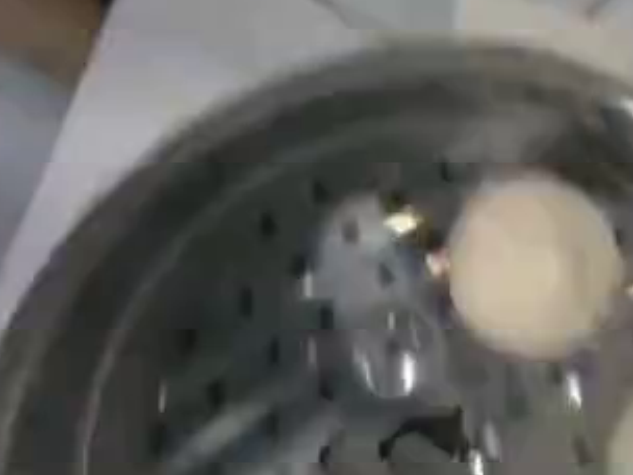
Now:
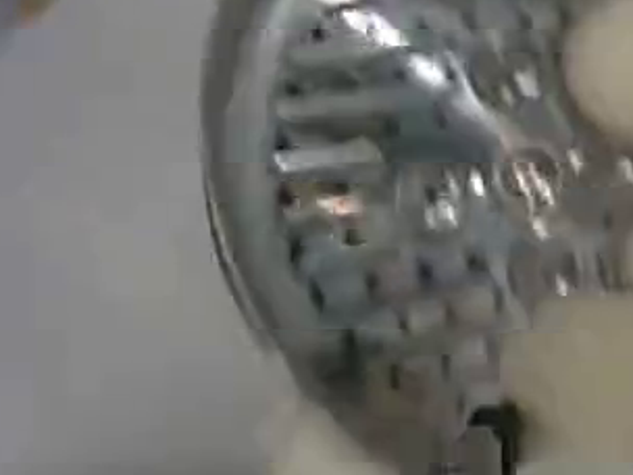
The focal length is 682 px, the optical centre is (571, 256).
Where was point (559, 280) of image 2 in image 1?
out of view
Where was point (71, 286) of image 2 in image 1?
out of view
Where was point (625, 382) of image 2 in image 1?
out of view
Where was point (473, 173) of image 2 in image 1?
hidden
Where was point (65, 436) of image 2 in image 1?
out of view
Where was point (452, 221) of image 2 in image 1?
out of view
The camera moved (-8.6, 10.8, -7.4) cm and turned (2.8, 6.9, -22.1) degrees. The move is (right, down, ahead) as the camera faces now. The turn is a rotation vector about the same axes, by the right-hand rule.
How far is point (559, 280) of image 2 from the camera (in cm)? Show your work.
Match in image 1: out of view, so can't triangulate
Depth ≈ 35.5 cm
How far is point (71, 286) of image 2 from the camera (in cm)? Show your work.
Match in image 1: out of view, so can't triangulate
Depth ≈ 38.5 cm
